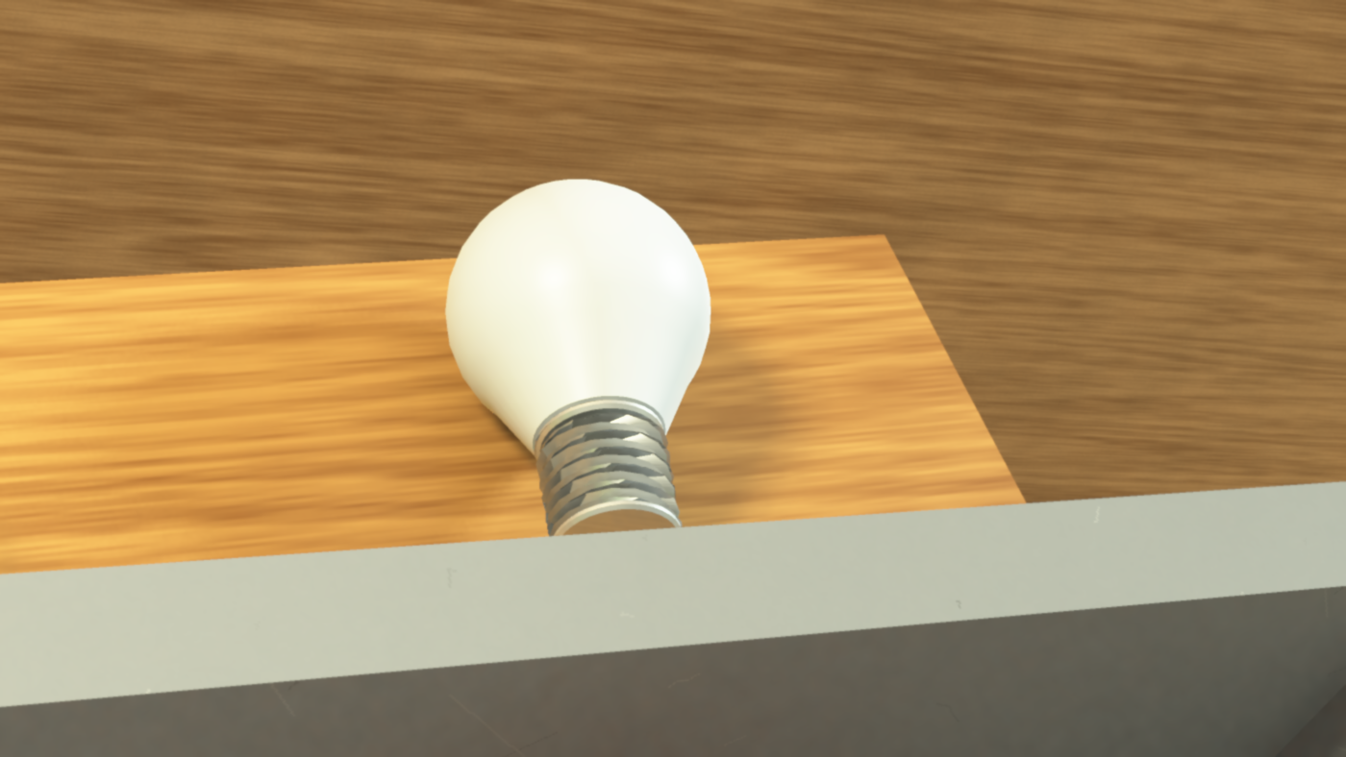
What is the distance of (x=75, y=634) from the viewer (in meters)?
0.321

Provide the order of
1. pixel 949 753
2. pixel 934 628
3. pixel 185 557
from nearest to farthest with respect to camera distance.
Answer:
pixel 934 628
pixel 949 753
pixel 185 557

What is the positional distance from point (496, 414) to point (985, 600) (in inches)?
3.99

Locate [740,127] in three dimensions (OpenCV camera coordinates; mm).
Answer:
(17, -64, 904)

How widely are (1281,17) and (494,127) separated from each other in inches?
8.38

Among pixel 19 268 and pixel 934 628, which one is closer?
pixel 934 628

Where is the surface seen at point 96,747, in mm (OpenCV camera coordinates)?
(-53, 34, 325)

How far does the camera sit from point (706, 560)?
1.177ft

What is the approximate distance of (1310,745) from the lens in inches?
16.80

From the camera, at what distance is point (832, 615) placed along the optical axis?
36.1 centimetres

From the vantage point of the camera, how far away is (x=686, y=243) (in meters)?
0.454

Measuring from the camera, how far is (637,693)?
1.166 feet

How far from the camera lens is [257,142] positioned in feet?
2.815

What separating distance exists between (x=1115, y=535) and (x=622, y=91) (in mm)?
505

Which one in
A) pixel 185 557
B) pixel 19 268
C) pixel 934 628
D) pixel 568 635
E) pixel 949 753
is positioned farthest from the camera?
pixel 19 268

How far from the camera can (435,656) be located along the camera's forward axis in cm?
33.6

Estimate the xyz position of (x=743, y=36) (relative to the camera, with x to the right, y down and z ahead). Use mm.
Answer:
(18, -85, 875)

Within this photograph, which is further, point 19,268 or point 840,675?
point 19,268

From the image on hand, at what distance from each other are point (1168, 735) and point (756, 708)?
0.224 feet

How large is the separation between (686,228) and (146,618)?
61.4 centimetres

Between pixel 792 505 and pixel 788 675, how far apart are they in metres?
0.113

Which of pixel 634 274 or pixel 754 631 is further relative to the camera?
pixel 634 274

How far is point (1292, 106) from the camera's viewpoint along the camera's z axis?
96.2cm
